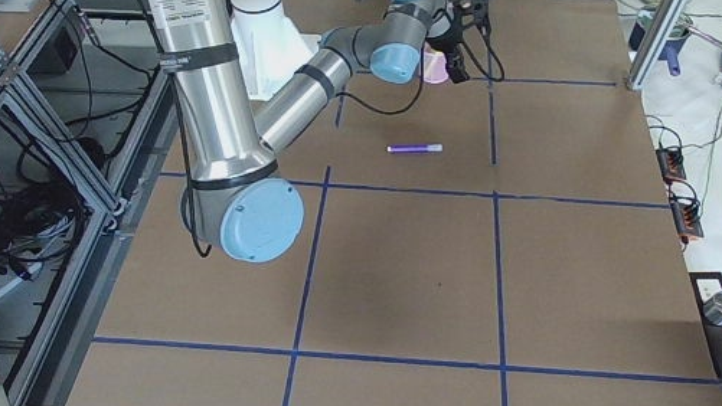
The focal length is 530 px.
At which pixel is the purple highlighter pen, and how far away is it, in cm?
(424, 149), 131.8 cm
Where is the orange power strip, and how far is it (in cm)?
(672, 163), 137.5 cm
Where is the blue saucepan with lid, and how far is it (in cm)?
(682, 28), 163.0 cm
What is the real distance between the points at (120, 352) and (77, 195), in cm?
123.4
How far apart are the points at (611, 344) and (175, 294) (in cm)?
88.1
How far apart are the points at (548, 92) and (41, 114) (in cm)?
156.8
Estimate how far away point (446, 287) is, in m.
1.106
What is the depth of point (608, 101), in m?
1.421
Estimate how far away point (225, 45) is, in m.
0.640
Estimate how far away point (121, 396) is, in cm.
97.9
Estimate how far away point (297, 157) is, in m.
1.307
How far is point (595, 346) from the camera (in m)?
1.033
